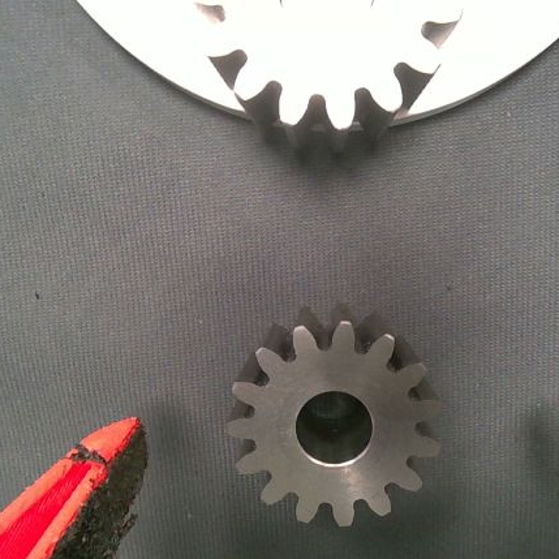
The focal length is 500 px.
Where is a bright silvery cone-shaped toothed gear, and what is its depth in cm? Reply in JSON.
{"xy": [331, 65], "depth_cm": 7.7}
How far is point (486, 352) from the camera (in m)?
0.119
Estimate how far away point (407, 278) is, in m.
0.117
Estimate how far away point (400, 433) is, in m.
0.096
